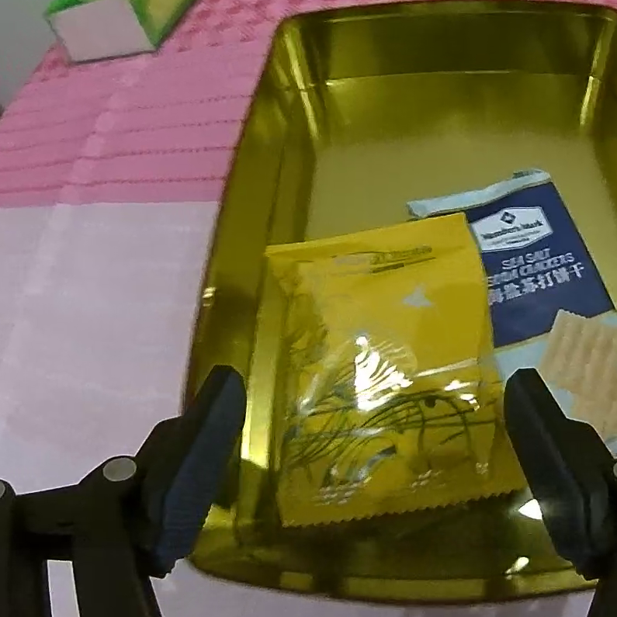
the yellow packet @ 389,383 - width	6.2cm
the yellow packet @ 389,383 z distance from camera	12.8cm
